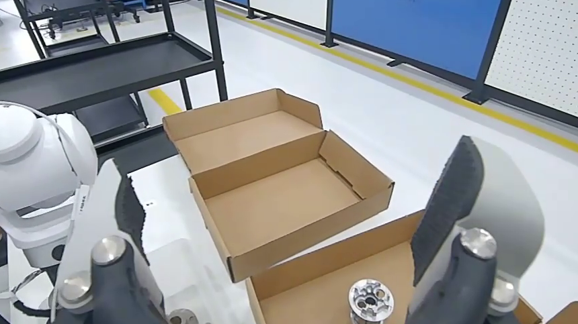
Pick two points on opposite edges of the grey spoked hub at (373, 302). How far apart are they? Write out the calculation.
Actual span ~ 5.9 cm
Endpoints: (350, 305), (394, 300)
Span in pixels = sqrt((394 - 350)**2 + (305 - 300)**2) = 44 px
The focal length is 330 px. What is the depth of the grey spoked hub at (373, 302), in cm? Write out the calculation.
Depth = focal length * actual span / span in pixels = 330 * 5.9 / 44 = 44.3 cm
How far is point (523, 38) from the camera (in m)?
1.50
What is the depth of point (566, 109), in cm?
144.8
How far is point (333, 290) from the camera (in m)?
0.47
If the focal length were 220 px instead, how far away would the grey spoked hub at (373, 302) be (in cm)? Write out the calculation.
Depth = focal length * actual span / span in pixels = 220 * 5.9 / 44 = 29.5 cm
